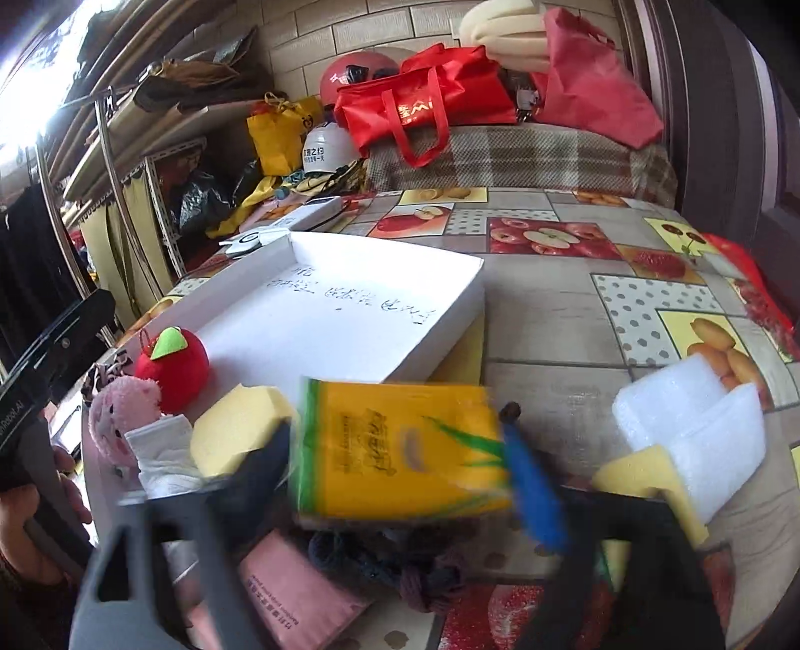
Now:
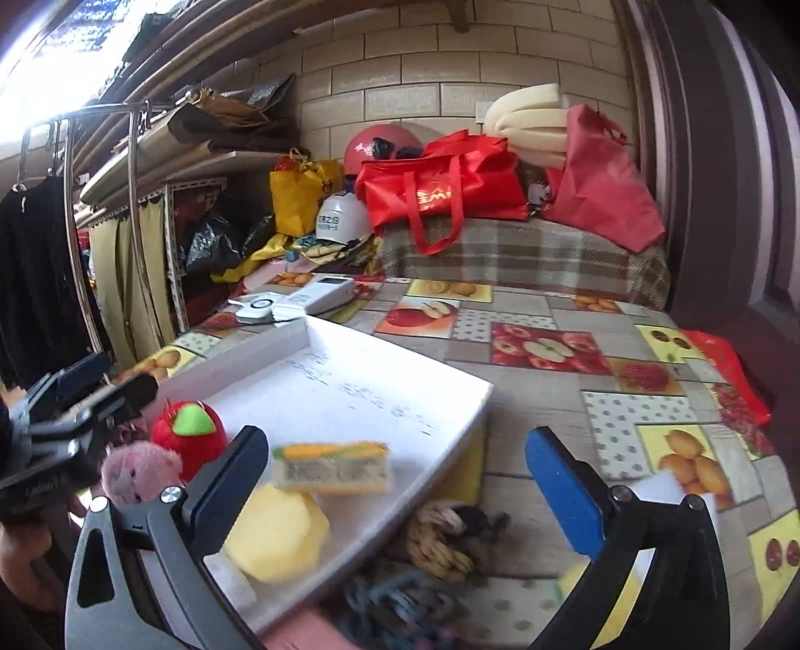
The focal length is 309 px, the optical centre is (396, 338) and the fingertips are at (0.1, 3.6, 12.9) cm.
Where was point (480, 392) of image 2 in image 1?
[472, 268]
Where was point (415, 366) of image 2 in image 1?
[402, 254]
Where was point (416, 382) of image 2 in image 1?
[404, 272]
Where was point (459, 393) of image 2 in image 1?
[449, 272]
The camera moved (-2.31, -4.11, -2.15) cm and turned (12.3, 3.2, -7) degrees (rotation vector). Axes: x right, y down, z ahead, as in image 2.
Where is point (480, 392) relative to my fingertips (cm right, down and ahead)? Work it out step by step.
In image 1: (472, 268)
Lens distortion: too large to triangulate
Estimated depth ≈ 25.1 cm
Right of the camera ≈ 7.0 cm
Down from the camera ≈ 4.5 cm
Offset = (right, down, depth) − fingertips = (7.0, 4.5, 25.1) − (0.1, 3.6, 12.9) = (6.9, 0.9, 12.2) cm
Would the fingertips close on that exact spot? no
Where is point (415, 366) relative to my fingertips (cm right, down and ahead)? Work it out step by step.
In image 1: (402, 254)
Lens distortion: small
Corrected for the turn = (402, 254) rotated by (-12.3, -3.2, 7) degrees = (391, 322)
Disparity in y = 322 − 366 = -44 px
Pixels from centre = 322 − 338 = -16 px
Depth = (focal length × move down − pixels from centre × move ahead) / disparity = (309 × (-4.11) − (-16) × (-2.15)) / (-44) = (-1269.99 − 34.4) / (-44) = -1304.39 / (-44) = 29.6 cm
Right of the camera = (x − centre x) × depth / focal length = (415 − 396) × 29.6 / 309 = 1.8 cm
Down from the camera = (y − centre y) × depth / focal length = (366 − 338) × 29.6 / 309 = 2.7 cm
Offset = (right, down, depth) − fingertips = (1.8, 2.7, 29.6) − (0.1, 3.6, 12.9) = (1.7, -0.9, 16.7) cm
Would the fingertips close on that exact spot? no
